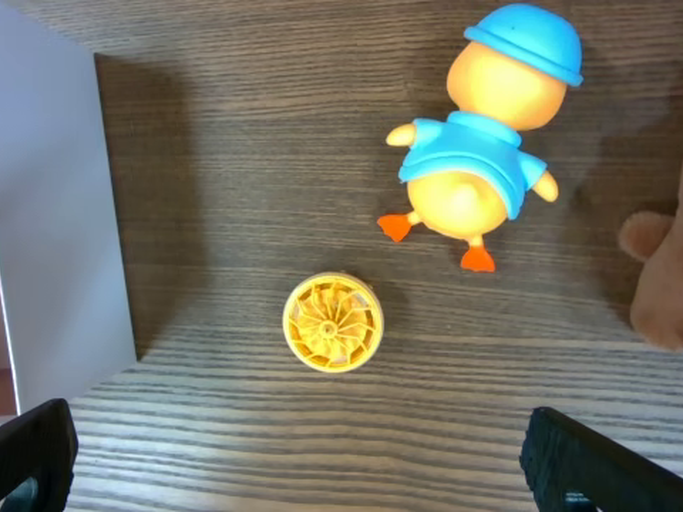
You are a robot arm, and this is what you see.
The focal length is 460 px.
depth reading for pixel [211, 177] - 259 mm.
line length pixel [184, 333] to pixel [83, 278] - 65 mm.
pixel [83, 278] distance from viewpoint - 232 mm.
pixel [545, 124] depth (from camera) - 238 mm.
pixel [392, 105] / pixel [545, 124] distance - 77 mm.
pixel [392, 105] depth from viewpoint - 245 mm.
